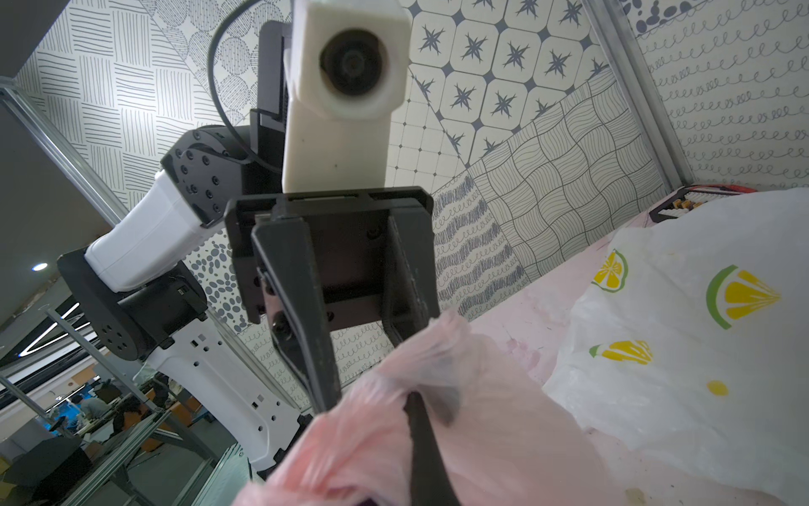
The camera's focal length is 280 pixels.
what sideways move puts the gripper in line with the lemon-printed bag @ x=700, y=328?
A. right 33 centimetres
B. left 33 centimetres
A

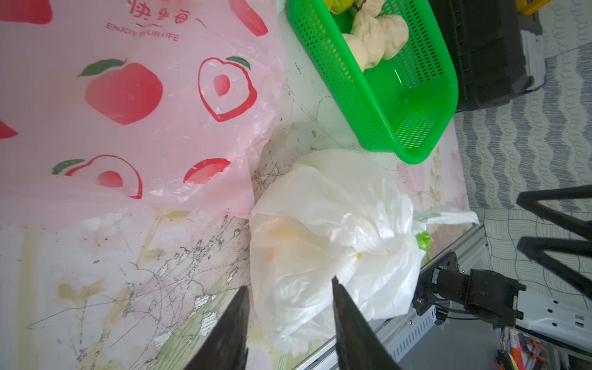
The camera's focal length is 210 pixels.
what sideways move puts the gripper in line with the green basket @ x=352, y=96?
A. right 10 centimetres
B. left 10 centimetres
A

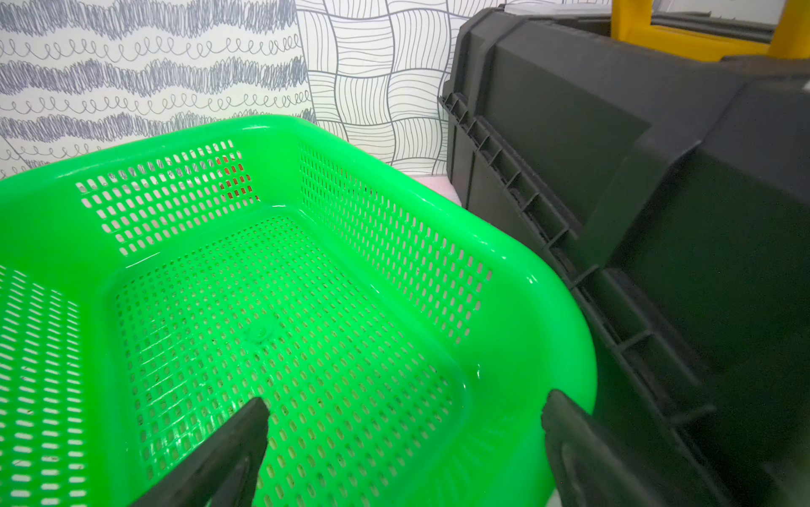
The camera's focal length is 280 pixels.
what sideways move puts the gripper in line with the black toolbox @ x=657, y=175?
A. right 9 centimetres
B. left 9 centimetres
A

